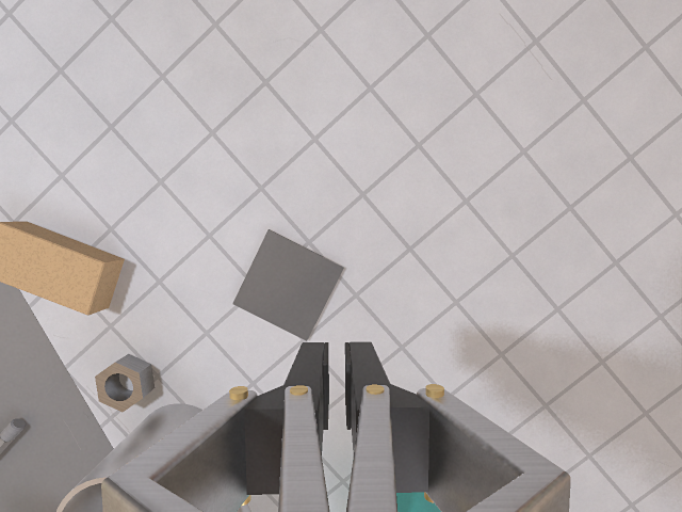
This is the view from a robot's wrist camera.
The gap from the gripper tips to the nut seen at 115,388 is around 22.1 cm.
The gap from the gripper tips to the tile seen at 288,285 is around 13.8 cm.
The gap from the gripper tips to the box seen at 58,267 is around 22.2 cm.
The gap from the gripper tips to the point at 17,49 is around 31.5 cm.
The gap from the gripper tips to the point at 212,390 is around 18.2 cm.
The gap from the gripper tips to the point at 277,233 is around 15.0 cm.
